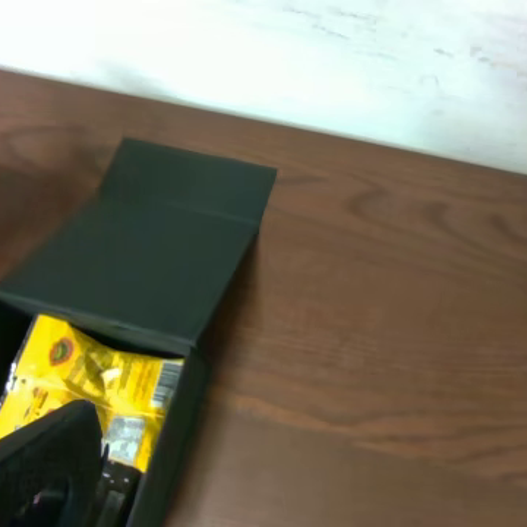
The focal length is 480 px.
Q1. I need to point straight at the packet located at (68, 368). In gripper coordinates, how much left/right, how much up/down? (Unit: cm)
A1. Move 23.8 cm to the left and 19.9 cm down.

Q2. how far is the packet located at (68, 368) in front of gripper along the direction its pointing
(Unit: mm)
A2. 280 mm in the pointing direction.

